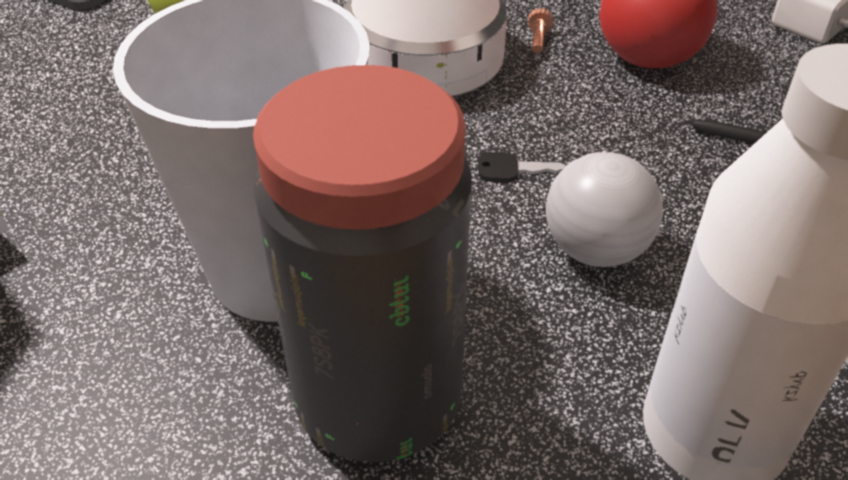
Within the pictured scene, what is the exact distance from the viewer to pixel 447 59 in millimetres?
423

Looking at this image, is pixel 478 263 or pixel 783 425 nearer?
pixel 783 425

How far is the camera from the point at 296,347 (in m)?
0.260

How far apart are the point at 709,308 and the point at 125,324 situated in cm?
22.1

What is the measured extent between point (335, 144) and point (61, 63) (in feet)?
1.035

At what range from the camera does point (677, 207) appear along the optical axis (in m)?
0.386

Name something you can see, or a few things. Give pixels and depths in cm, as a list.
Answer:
- ball [604,209]: 32.8 cm
- bolt [539,27]: 47.6 cm

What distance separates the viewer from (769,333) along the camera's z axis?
23.2cm

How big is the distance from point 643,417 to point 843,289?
0.108 metres

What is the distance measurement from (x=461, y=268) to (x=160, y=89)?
137 millimetres

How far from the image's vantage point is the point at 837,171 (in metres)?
0.205

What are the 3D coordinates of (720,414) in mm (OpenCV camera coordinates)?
(90, 53, 262)

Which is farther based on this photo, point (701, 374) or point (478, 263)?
point (478, 263)

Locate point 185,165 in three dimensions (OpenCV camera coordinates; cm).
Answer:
(-7.6, -2.4, 27.4)

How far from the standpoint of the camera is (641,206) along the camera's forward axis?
33.0cm

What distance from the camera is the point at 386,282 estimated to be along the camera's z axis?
227mm

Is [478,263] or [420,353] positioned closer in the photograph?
[420,353]

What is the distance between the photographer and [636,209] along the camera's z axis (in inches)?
12.96
